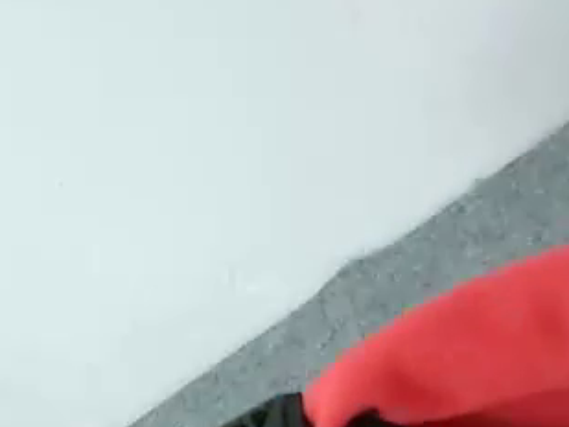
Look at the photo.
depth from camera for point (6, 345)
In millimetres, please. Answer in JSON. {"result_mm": 558}
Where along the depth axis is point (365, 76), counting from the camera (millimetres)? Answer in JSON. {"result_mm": 485}
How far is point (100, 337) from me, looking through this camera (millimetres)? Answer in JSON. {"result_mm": 574}
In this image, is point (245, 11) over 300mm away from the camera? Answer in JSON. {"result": true}
